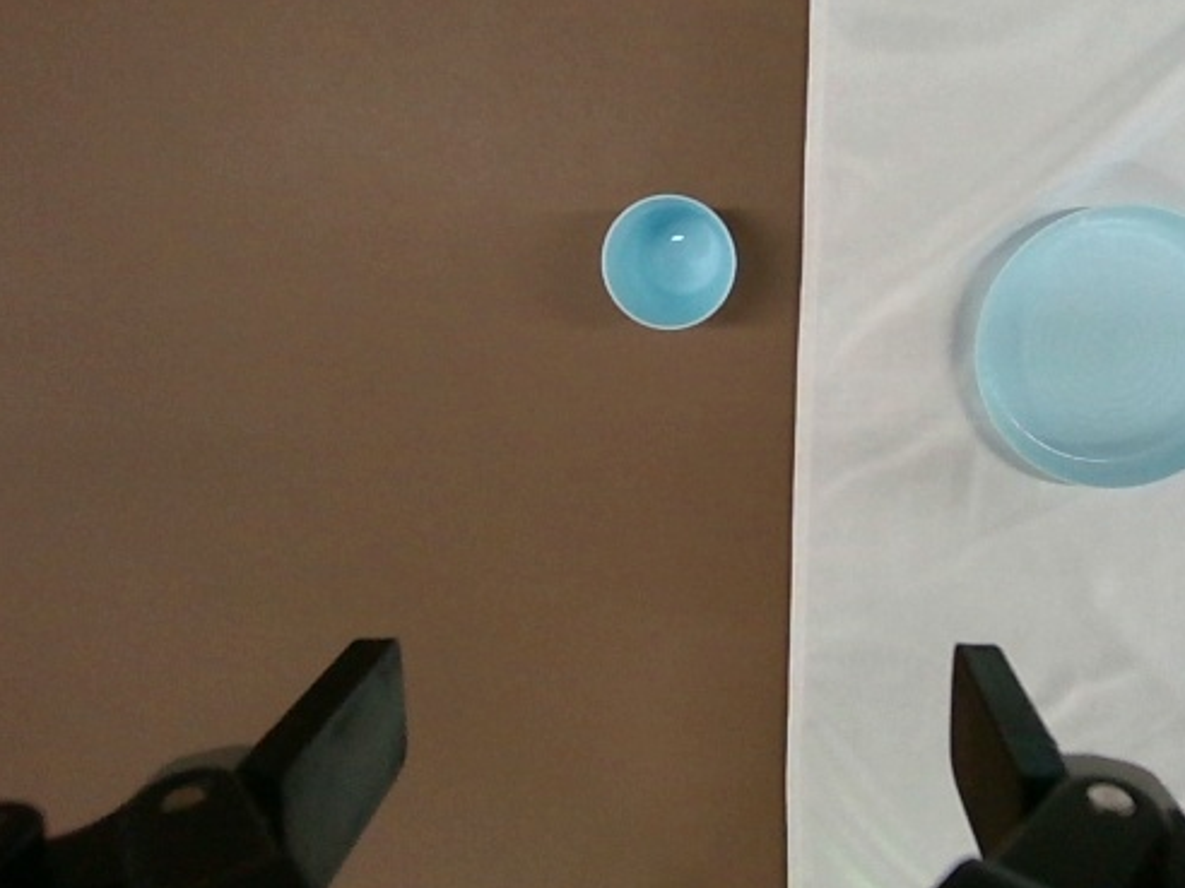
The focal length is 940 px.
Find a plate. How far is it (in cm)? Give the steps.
Location: (1121, 321)
Edges: (1119, 208), (1119, 484)
Apparent size = 484 - 208 = 276 px
Real size: about 18.2 cm
Distance from the camera = focal length * real size / apparent size = 940 * 18.2 / 276 = 62.0 cm
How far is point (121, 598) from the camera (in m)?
0.658
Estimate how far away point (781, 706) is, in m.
0.653
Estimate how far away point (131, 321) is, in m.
0.629
